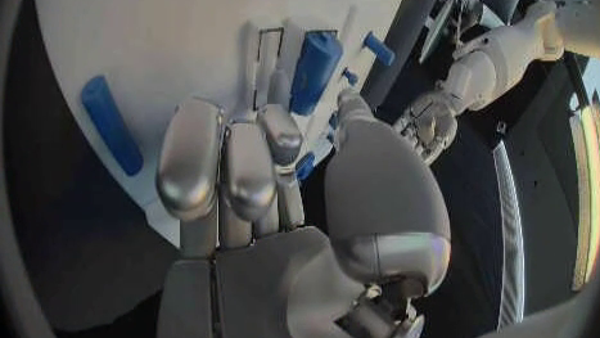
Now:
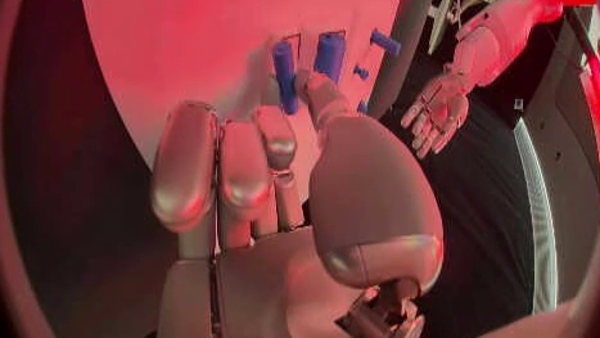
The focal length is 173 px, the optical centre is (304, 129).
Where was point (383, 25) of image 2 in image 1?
[379, 29]
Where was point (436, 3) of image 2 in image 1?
[433, 14]
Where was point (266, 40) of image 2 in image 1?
[242, 30]
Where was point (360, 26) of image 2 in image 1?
[354, 27]
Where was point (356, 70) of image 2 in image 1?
[345, 72]
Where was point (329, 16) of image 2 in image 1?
[321, 11]
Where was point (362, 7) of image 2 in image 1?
[360, 7]
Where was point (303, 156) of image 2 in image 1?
hidden
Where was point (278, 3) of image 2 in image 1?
out of view
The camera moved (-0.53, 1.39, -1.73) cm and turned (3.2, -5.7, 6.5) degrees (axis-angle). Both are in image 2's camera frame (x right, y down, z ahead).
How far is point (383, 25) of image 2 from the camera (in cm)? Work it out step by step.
Same point in image 1: (379, 29)
Lens distortion: too large to triangulate
Estimated depth: about 25.4 cm
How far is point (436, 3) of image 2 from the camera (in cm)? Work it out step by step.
Same point in image 1: (433, 14)
Lens distortion: too large to triangulate
Estimated depth: about 109.0 cm
